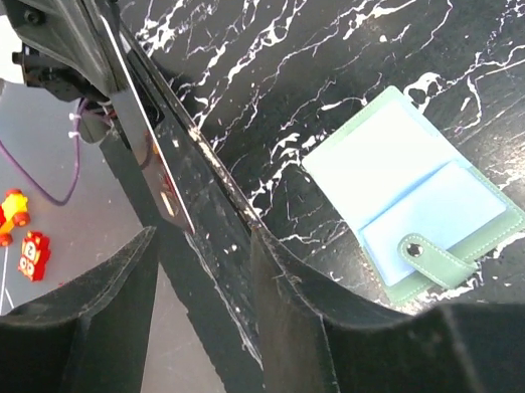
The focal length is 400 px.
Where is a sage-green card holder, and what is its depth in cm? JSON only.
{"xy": [422, 212], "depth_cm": 29.5}
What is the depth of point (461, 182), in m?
0.28
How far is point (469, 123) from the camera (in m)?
0.30
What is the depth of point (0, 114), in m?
0.75
